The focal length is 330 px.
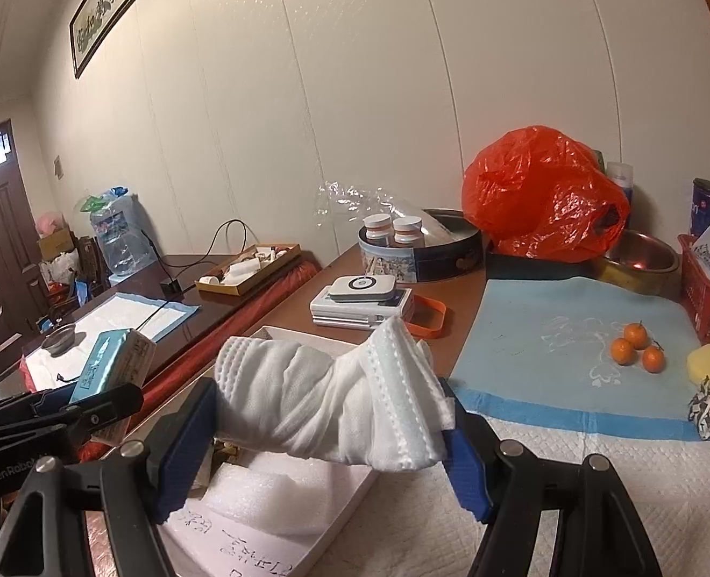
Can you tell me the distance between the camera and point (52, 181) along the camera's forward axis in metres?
2.122

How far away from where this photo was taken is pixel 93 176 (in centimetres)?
158.6

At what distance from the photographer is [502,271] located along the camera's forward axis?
51.6 cm

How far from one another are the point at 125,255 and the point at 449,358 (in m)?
1.633

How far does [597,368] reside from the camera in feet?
1.063

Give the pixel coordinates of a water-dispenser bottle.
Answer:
[118,242]

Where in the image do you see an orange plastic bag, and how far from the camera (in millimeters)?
(540, 194), 460 millimeters

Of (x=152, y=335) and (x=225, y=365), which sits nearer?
(x=225, y=365)

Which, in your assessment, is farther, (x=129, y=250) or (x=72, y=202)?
(x=72, y=202)

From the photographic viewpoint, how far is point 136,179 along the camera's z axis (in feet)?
4.407

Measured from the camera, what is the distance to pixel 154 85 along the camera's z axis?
3.275 feet

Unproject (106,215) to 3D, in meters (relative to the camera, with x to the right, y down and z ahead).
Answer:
(-1.205, -0.370, 1.264)

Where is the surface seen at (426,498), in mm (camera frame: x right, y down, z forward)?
(67, 181, 242)

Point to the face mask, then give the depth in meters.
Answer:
(331, 398), 0.109 meters

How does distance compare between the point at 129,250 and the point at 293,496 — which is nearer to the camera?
the point at 293,496

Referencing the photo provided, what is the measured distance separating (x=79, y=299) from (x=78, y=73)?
1509mm

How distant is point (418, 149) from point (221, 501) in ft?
2.546

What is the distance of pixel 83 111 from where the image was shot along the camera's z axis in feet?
4.415

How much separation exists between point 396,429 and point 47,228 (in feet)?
12.072

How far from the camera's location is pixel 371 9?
0.590 metres
